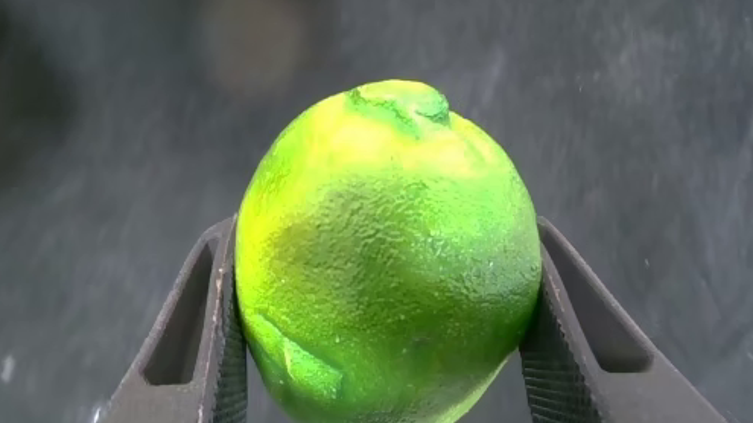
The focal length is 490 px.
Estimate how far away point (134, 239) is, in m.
0.187
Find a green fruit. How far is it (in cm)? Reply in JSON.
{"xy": [388, 256], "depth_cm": 7.2}
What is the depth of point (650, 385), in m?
0.070
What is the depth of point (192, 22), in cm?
18.9
